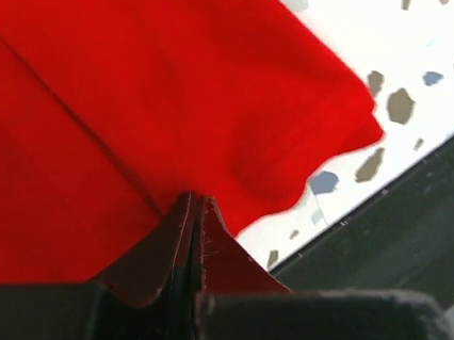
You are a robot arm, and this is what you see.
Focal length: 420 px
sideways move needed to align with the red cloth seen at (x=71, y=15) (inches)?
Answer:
left by 1.4 inches
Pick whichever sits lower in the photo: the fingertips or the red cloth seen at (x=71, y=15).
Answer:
the fingertips
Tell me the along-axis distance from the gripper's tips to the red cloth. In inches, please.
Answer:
1.0 inches
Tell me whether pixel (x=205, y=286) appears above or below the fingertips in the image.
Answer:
below
